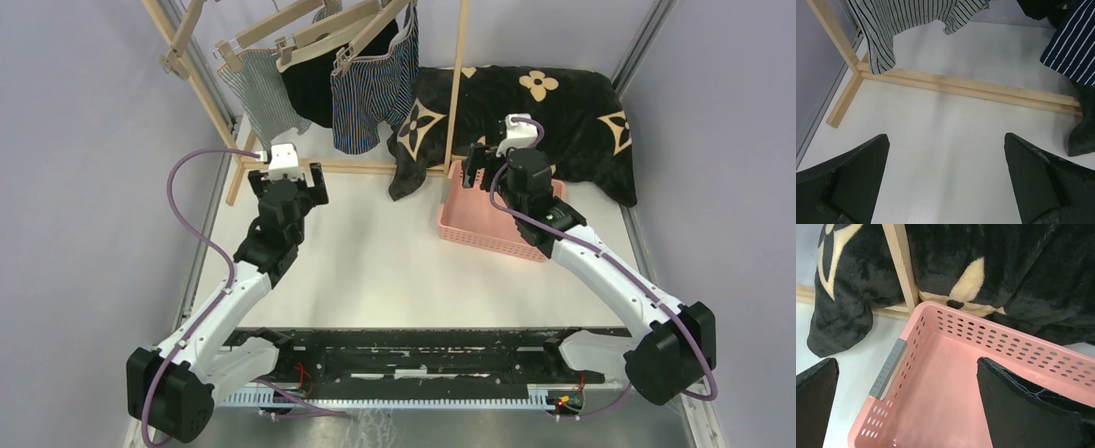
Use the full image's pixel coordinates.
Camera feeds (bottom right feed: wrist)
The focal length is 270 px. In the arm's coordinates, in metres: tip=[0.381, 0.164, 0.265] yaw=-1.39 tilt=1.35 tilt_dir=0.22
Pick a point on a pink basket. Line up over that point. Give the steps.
Pink basket: at (946, 413)
Where the gripper would land: (934, 422)
Offset right in the picture ≈ 0.017 m
Offset up in the picture ≈ 0.013 m
Picture right, in the arm's axes = (cos(yaw), sin(yaw)) = (cos(-1.39), sin(-1.39)) = (0.180, -0.984)
Picture up, in the arm's axes = (-sin(yaw), cos(yaw)) = (0.984, 0.180)
Move = offset right × picture right + offset up × picture up = 0.017 × (0.180, -0.984) + 0.013 × (0.984, 0.180) = (0.016, -0.014) m
Goal = tip + move = (0.381, 0.164) + (0.016, -0.014) = (0.397, 0.150) m
Distance to move = √(0.016² + (-0.014)²) = 0.021 m
Lined up already (within 0.02 m)? 0.021 ≥ 0.02, so no
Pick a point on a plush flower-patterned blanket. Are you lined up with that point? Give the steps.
Plush flower-patterned blanket: at (1050, 256)
Where the gripper would land: (934, 422)
Offset right in the picture ≈ 0.133 m
Offset up in the picture ≈ 0.135 m
Picture right, in the arm's axes = (cos(yaw), sin(yaw)) = (cos(-1.39), sin(-1.39)) = (0.180, -0.984)
Picture up, in the arm's axes = (-sin(yaw), cos(yaw)) = (0.984, 0.180)
Move = offset right × picture right + offset up × picture up = 0.133 × (0.180, -0.984) + 0.135 × (0.984, 0.180) = (0.157, -0.107) m
Goal = tip + move = (0.381, 0.164) + (0.157, -0.107) = (0.538, 0.057) m
Distance to move = √(0.157² + (-0.107)²) = 0.190 m
Lined up (within 0.02 m)? 0.190 ≥ 0.02, so no
